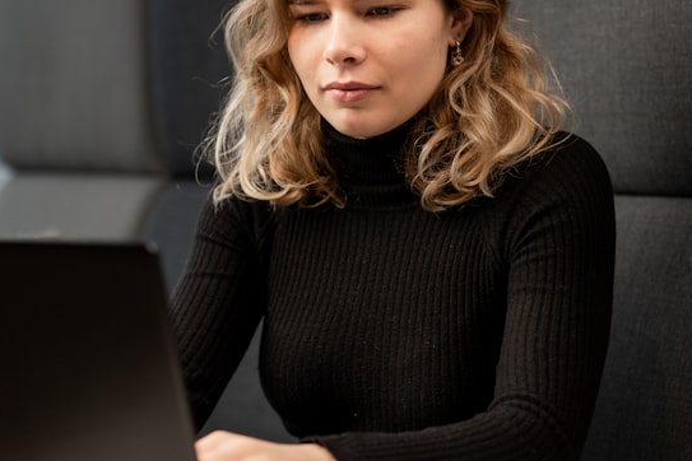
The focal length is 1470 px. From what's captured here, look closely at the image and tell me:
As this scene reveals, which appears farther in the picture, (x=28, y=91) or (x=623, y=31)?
(x=28, y=91)

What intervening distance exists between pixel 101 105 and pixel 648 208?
1.48 m

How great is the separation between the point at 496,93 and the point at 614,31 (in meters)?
0.23

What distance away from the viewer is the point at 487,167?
4.81ft

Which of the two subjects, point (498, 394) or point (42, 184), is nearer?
point (498, 394)

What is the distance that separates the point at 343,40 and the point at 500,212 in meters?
0.23

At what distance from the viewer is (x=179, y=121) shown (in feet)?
8.88

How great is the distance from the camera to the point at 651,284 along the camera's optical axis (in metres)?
1.63

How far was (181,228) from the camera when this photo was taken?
2557mm

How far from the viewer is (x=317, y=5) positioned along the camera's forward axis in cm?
151

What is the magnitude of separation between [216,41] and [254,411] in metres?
0.71

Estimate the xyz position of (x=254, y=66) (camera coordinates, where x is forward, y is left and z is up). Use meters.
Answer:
(1.67, 0.10, 0.19)

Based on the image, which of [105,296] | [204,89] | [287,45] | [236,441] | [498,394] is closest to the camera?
[105,296]

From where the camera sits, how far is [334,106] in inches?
59.5

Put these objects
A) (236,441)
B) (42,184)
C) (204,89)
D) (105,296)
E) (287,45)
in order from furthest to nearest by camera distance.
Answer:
1. (42,184)
2. (204,89)
3. (287,45)
4. (236,441)
5. (105,296)

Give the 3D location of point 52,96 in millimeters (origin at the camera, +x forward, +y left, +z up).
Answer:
(3046, 612, 281)

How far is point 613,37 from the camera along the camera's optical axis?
5.59 ft

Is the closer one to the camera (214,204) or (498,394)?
(498,394)

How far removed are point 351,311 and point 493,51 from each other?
0.32 meters

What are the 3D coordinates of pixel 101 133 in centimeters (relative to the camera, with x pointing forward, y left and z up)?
(291, 49, 19)

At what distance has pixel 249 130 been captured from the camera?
5.60 feet

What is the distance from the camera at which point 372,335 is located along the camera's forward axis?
5.01ft

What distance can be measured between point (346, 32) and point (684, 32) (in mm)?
395
